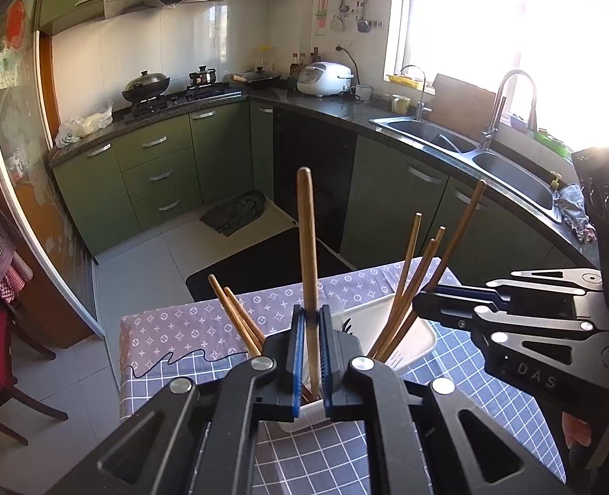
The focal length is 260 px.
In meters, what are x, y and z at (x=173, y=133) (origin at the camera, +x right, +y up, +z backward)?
(-0.743, 0.649, -1.235)

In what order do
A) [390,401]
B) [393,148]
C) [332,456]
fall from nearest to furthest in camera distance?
1. [390,401]
2. [332,456]
3. [393,148]

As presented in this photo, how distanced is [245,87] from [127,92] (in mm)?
801

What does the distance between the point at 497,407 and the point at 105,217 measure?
5.970 ft

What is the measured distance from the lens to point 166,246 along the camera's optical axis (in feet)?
4.890

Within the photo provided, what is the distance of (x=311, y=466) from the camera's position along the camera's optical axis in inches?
8.53

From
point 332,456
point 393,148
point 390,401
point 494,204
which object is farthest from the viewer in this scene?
point 393,148

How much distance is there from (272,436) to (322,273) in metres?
1.103

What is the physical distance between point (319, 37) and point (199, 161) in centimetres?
118.2

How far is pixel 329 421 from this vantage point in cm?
26.1

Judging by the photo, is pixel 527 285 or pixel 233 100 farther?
pixel 233 100

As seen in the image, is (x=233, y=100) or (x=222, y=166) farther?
(x=222, y=166)

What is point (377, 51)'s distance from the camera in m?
1.146

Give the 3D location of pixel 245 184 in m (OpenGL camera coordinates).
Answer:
(-0.424, 0.458, -1.806)

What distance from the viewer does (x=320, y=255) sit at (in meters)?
1.426

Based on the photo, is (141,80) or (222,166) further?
(222,166)

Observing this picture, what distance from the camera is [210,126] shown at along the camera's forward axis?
53.34 inches

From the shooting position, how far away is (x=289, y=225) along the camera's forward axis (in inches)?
65.37

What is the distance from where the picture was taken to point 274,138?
137.7cm

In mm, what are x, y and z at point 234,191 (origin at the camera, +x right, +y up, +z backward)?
(-504, 403, -1782)

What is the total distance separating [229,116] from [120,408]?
1548mm

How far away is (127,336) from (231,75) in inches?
63.22

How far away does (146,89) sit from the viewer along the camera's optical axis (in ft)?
3.538
